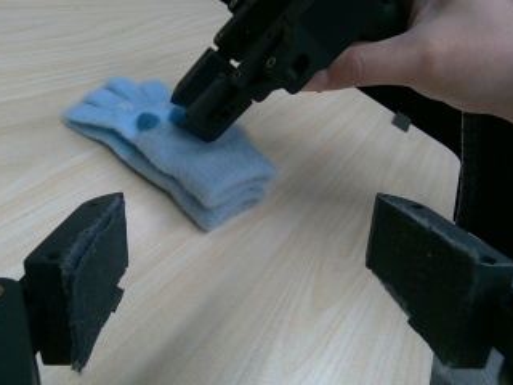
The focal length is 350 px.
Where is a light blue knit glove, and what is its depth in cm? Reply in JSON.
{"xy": [199, 164], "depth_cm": 19.4}
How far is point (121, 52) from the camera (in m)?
0.31
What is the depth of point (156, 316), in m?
0.16
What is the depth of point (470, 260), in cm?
6.7
